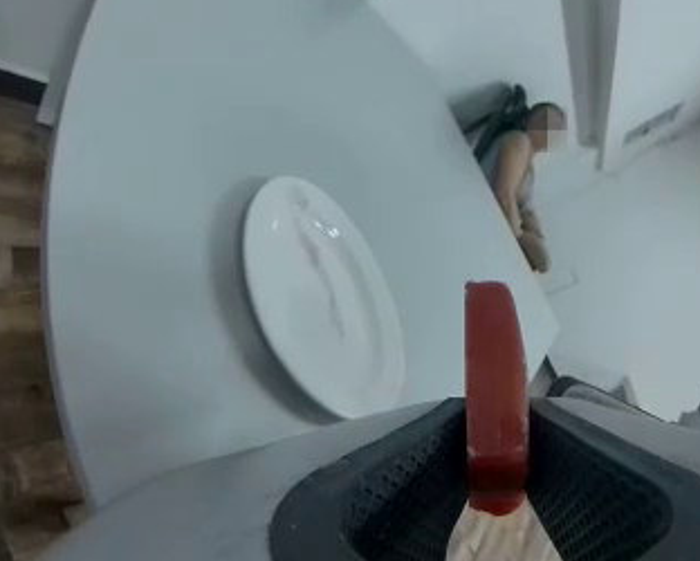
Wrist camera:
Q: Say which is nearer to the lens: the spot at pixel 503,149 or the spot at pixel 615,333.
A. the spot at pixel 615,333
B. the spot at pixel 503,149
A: B
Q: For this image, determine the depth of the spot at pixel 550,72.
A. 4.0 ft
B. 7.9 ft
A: A
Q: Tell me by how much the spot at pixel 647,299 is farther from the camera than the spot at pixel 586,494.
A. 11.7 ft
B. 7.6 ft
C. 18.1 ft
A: B
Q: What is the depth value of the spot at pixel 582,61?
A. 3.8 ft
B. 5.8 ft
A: A
